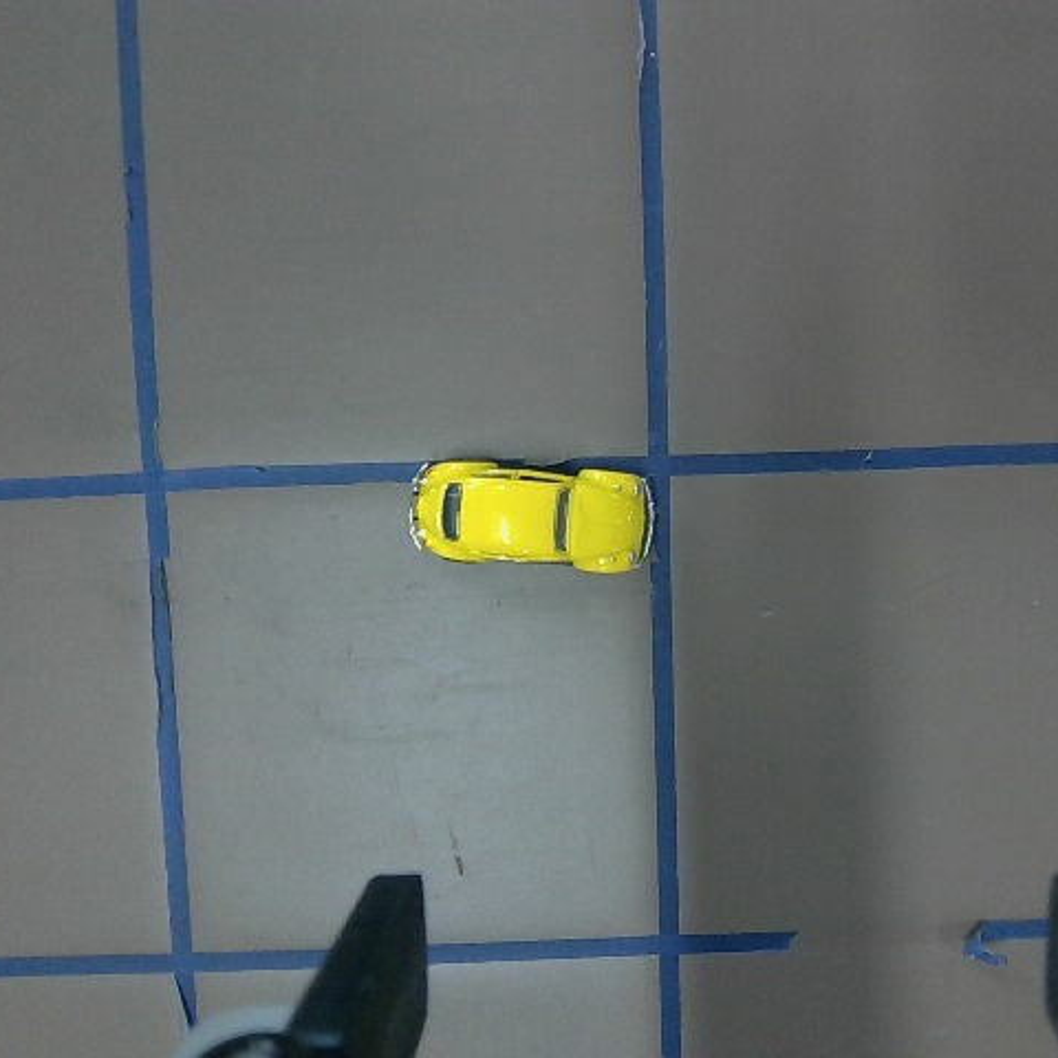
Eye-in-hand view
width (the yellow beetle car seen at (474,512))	4.1 cm
